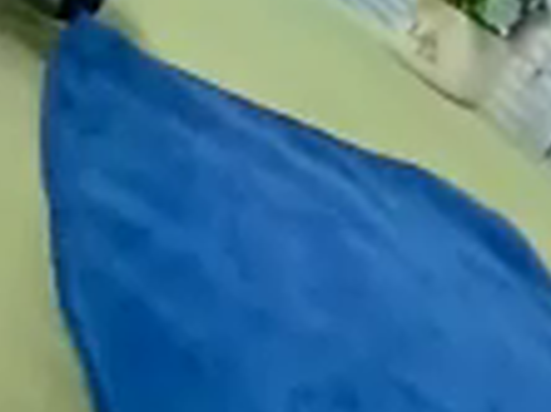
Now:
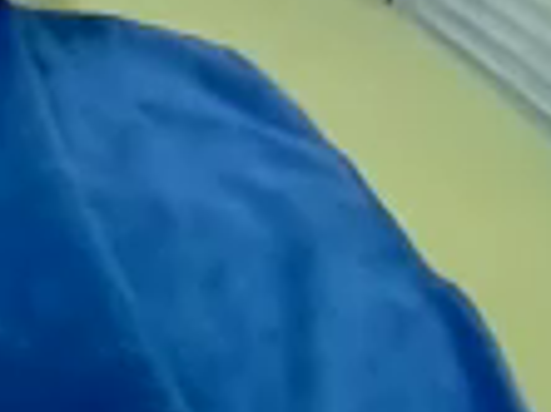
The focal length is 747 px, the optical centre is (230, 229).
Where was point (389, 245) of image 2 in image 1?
out of view
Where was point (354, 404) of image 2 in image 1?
out of view
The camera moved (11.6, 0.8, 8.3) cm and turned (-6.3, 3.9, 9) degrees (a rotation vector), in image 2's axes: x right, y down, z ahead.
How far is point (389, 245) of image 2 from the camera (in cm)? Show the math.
In image 1: out of view, so can't triangulate
Depth by eye ≈ 25.3 cm
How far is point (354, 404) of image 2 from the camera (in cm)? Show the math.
In image 1: out of view, so can't triangulate
Depth by eye ≈ 18.0 cm
